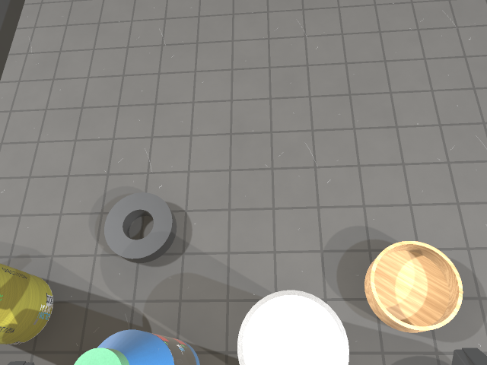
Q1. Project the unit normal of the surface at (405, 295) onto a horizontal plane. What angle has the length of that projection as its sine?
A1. 0°

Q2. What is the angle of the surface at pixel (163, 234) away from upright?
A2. 90°

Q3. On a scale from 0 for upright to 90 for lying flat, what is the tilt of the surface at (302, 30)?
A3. 90°

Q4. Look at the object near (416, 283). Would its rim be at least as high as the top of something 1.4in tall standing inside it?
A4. nope

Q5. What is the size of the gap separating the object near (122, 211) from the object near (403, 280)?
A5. 7.6in

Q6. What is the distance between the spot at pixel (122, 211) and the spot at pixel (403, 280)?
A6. 11.1in

